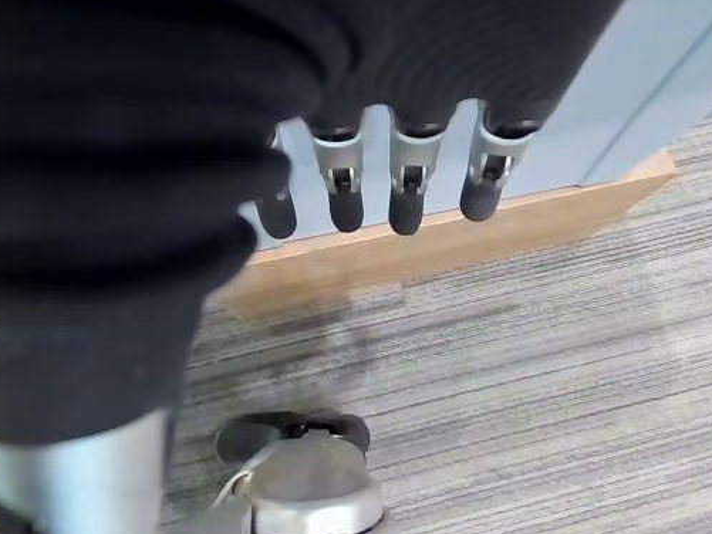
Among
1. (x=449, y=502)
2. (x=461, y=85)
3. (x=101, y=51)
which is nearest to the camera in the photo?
(x=101, y=51)

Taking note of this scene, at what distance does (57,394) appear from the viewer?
0.224 feet

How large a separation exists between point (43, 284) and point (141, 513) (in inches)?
2.56

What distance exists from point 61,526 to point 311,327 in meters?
0.477

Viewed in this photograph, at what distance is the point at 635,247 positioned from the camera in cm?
56.7

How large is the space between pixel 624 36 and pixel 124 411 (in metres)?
0.233

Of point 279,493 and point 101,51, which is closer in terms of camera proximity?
point 101,51

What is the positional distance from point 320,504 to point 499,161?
0.624 feet

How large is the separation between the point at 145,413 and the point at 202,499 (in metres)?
0.519

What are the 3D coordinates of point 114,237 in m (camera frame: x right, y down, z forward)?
(-0.033, -0.004, 0.061)

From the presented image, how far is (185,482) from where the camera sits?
520 mm

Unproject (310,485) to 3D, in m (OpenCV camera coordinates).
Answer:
(-0.025, 0.121, 0.247)

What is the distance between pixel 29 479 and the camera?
7.5 centimetres

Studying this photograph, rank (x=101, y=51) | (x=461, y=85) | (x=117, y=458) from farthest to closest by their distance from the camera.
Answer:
(x=461, y=85)
(x=117, y=458)
(x=101, y=51)

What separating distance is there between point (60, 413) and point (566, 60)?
125mm

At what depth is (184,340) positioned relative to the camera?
0.079m

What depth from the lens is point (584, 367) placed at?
533mm

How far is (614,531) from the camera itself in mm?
488

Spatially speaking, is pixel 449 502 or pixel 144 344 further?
pixel 449 502

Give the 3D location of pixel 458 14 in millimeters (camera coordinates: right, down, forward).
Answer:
(19, -46, 84)

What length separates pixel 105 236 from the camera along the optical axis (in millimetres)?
60

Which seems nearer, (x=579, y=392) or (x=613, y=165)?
(x=613, y=165)

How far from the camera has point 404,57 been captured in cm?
9.0
